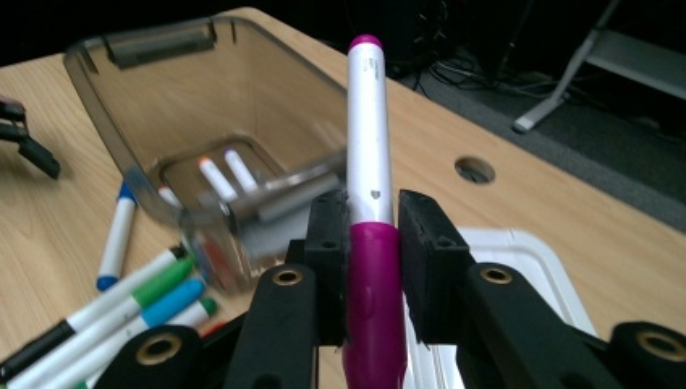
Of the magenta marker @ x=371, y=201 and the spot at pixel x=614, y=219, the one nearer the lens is the magenta marker @ x=371, y=201.
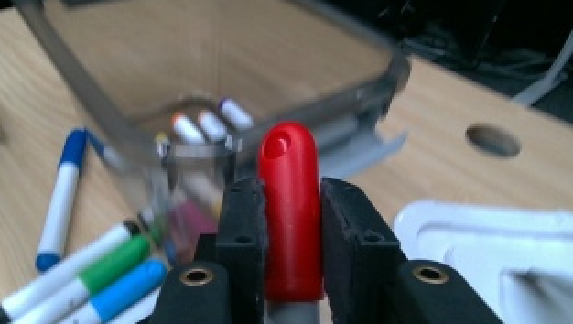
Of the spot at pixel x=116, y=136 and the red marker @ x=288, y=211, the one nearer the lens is the red marker @ x=288, y=211.
